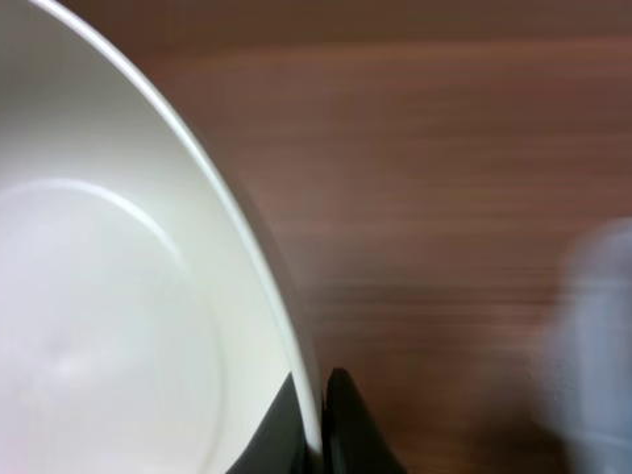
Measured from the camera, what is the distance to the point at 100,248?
12.9 cm

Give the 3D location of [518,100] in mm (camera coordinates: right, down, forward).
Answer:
(167, -113, 349)

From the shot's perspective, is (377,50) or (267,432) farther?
(377,50)

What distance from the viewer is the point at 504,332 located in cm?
28.9

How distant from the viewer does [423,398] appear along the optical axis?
28.6 cm

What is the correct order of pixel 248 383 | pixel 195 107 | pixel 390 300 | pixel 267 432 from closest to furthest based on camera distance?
pixel 267 432 → pixel 248 383 → pixel 390 300 → pixel 195 107

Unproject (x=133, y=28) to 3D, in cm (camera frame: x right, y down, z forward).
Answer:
(-20.2, -23.2, 47.5)

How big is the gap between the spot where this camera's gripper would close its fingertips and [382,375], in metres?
0.215

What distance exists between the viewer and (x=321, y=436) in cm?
7.1

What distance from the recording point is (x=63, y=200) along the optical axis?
0.131 m

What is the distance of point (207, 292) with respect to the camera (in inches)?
4.74

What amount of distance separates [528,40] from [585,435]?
314mm

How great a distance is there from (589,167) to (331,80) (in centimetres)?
22.7

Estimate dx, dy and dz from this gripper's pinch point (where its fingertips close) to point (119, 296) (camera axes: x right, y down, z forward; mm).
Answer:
(-59, -16, 33)

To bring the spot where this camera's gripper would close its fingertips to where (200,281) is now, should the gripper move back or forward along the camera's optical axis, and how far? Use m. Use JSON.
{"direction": "forward", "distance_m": 0.026}

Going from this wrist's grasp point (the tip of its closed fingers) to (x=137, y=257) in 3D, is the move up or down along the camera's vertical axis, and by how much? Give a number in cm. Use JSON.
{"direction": "up", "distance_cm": 2.8}

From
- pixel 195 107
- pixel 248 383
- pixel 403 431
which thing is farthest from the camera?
pixel 195 107

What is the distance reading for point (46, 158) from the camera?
5.12 inches

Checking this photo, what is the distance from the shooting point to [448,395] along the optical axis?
0.283 meters

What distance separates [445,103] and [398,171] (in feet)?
0.249

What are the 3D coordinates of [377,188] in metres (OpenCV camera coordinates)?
(0.050, -0.039, 0.347)

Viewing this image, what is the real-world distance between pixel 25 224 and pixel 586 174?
34.8 centimetres

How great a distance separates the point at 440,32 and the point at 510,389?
304mm

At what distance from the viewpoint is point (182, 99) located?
1.399 feet

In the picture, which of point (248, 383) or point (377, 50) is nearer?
point (248, 383)

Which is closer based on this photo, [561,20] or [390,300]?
[390,300]
